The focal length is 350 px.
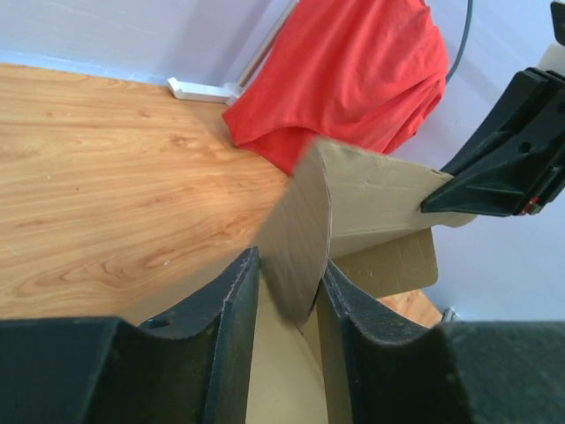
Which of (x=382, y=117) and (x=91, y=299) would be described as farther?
(x=382, y=117)

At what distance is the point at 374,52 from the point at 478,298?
0.594 metres

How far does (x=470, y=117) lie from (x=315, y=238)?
2.422 ft

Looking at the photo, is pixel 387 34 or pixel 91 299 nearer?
pixel 91 299

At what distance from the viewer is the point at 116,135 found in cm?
49.9

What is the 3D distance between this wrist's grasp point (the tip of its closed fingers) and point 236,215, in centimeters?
41.3

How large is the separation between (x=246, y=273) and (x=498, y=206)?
251 mm

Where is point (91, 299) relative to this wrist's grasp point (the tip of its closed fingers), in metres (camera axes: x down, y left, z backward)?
(0.063, 0.191, -0.183)

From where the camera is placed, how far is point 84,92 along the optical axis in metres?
0.515

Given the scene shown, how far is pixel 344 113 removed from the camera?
64.2 centimetres

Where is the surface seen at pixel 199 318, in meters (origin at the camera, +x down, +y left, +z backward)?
(0.023, 0.020, -0.078)

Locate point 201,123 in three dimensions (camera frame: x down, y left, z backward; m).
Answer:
(-0.178, 0.167, -0.668)

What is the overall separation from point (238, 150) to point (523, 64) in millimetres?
579

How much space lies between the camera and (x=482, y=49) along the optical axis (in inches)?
27.01

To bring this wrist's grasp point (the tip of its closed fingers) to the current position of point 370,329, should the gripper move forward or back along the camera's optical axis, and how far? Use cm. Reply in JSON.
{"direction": "back", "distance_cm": 8.0}

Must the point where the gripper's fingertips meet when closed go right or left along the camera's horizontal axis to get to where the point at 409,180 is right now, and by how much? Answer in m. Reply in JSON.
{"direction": "right", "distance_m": 0.080}

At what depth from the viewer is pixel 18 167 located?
1.223 feet

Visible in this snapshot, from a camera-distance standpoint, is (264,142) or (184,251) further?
(264,142)

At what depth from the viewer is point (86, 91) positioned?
1.705 feet

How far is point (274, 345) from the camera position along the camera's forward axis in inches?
16.83

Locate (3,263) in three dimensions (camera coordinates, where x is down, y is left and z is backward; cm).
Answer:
(4.3, 25.5, -30.5)

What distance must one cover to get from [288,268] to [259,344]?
1.013 feet

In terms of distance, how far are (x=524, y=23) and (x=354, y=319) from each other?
0.808 m

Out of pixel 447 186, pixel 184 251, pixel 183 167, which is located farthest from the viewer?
pixel 183 167

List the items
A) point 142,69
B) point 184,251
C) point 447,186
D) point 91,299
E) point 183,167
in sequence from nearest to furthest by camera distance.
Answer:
point 447,186
point 91,299
point 184,251
point 183,167
point 142,69

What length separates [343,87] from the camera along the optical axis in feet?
1.988

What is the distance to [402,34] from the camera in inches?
22.70
